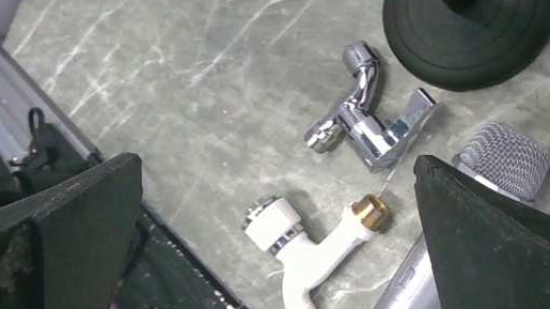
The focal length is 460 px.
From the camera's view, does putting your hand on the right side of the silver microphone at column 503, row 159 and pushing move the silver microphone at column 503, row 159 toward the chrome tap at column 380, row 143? Yes.
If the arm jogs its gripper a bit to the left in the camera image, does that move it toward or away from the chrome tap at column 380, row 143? Away from.
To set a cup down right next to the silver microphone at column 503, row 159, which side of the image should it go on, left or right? Right.
